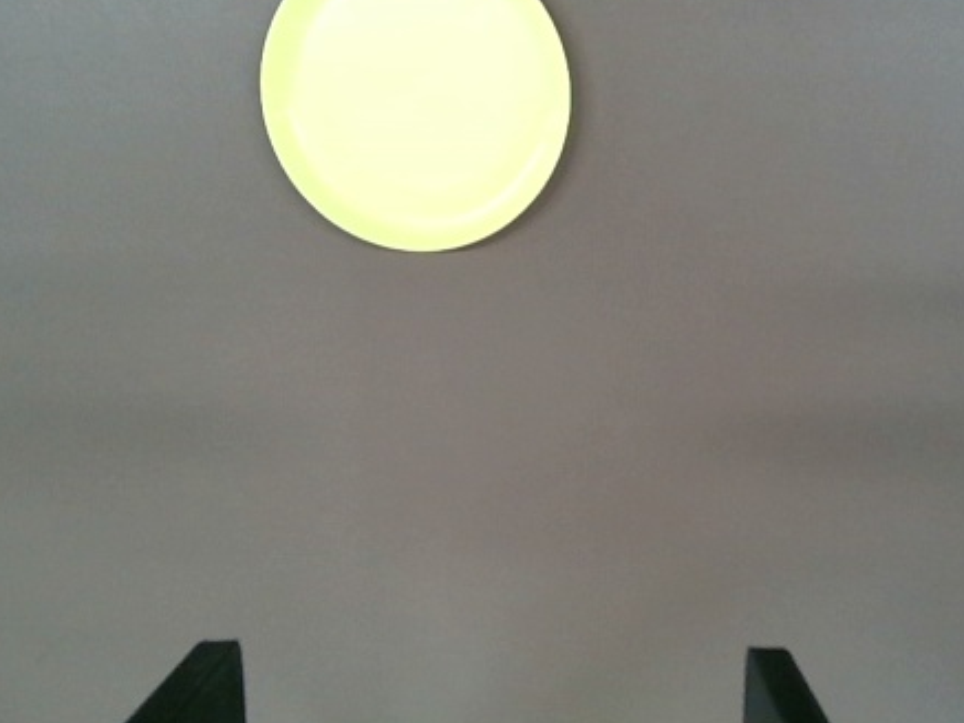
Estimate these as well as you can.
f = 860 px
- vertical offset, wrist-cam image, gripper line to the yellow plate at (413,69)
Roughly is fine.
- up: 0.19 m
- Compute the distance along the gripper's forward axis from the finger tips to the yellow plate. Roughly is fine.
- about 0.38 m
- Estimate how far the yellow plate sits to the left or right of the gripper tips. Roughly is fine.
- left: 0.07 m
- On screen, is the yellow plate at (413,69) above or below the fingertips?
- above
